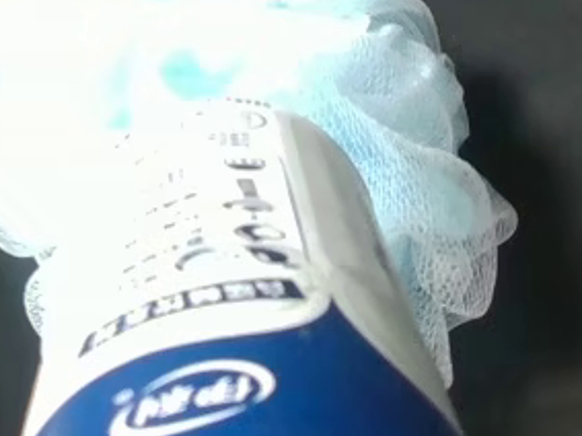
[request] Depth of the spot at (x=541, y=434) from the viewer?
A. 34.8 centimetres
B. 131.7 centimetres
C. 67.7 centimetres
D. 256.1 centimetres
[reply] A.
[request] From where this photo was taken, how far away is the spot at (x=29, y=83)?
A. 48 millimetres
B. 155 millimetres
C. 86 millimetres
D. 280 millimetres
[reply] D.
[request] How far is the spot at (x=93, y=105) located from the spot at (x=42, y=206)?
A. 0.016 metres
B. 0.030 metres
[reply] B.
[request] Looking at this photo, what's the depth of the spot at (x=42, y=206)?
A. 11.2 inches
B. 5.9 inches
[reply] A.
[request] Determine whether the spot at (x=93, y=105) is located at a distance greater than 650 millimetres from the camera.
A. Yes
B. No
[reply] B.
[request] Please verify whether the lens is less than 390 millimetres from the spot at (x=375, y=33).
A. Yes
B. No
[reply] A.
